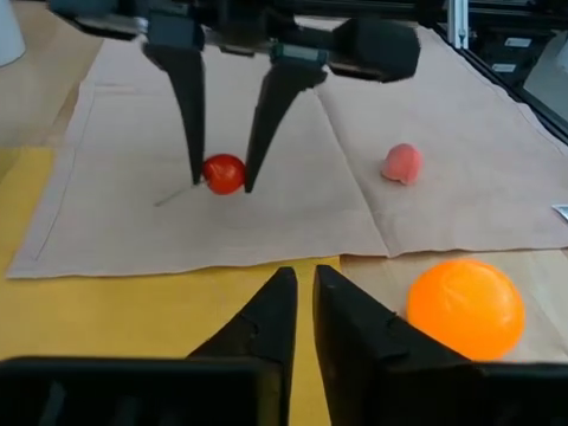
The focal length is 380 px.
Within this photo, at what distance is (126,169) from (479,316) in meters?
0.25

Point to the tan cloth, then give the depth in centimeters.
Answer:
(278,202), 27.5 centimeters

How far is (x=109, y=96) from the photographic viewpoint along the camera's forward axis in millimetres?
355

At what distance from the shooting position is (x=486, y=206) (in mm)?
302

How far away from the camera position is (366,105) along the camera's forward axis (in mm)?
396

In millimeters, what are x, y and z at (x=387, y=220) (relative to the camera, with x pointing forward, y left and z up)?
(276, -74, -6)

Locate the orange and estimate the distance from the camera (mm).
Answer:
(466, 309), 180 mm

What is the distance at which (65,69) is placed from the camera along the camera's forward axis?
38.6cm

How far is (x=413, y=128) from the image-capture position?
37.5 cm

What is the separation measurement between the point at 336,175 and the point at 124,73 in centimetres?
25.0

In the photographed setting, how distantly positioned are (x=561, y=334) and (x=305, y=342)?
15.2 centimetres

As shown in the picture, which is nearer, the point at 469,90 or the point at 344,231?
the point at 344,231

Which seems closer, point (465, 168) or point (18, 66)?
point (465, 168)

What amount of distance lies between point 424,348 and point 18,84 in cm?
42.8

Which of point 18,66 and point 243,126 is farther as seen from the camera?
point 18,66

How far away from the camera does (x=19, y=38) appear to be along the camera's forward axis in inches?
15.33

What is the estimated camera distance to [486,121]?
1.329ft

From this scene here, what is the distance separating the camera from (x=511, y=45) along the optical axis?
0.66 metres

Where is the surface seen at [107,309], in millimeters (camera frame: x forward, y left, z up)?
(199, 94, -51)
